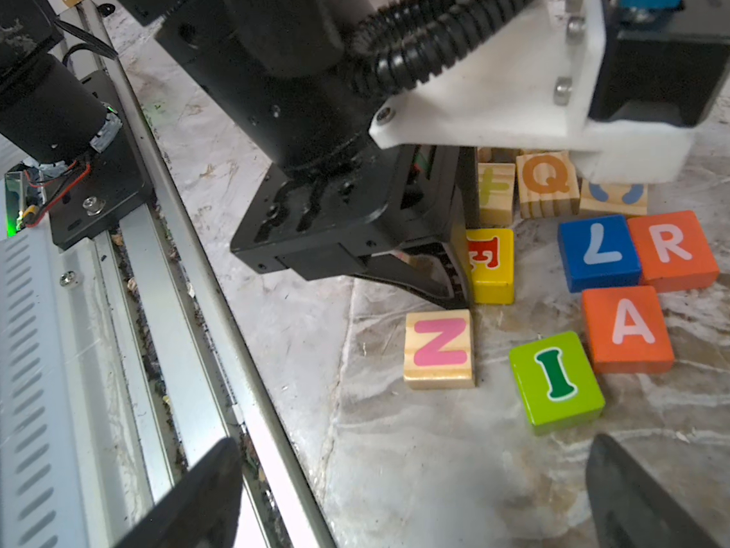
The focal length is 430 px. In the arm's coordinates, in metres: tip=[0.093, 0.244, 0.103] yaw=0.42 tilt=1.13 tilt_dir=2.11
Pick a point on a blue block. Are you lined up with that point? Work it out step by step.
Blue block: at (598, 245)
Spot straight below the gripper: (474, 506)
Offset right in the image ≈ 0.065 m
Offset up in the image ≈ 0.091 m
Image right, in the arm's axes = (cos(yaw), sin(yaw)) = (cos(0.42), sin(0.42)) = (0.913, 0.408)
Image up, in the arm's axes = (-sin(yaw), cos(yaw)) = (-0.408, 0.913)
Move = offset right × image right + offset up × image up = 0.065 × (0.913, 0.408) + 0.091 × (-0.408, 0.913) = (0.022, 0.110) m
New position = tip + move = (0.093, 0.244) + (0.022, 0.110) = (0.115, 0.354) m
Length of the move = √(0.022² + 0.110²) = 0.112 m
Lined up (within 0.02 m)? 0.112 ≥ 0.02, so no
